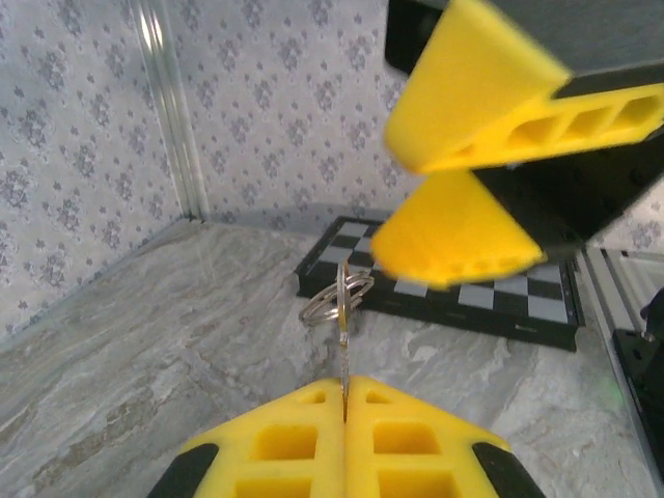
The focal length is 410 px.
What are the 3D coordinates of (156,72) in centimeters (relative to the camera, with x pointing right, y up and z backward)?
(-32.4, 31.8, -72.2)

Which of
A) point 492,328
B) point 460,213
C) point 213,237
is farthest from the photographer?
point 213,237

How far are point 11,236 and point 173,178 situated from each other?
0.328 metres

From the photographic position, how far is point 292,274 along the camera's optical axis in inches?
24.64

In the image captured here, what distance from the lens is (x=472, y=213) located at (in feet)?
0.532

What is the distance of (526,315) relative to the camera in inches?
18.25

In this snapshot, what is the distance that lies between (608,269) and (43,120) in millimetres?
843

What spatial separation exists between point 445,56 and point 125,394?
0.474 meters

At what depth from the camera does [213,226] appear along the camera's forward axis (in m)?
0.775

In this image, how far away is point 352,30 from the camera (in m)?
0.618

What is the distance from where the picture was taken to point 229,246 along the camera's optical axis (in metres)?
0.708

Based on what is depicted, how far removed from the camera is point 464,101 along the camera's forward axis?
0.287ft

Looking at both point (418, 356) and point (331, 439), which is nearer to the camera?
point (331, 439)

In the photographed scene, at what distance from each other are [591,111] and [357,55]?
61.1cm

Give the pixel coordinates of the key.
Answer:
(342, 362)

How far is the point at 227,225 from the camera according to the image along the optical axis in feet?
2.548

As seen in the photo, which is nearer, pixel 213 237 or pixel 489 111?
pixel 489 111

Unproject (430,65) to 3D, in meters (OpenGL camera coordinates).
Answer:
(0.021, 0.042, -0.093)
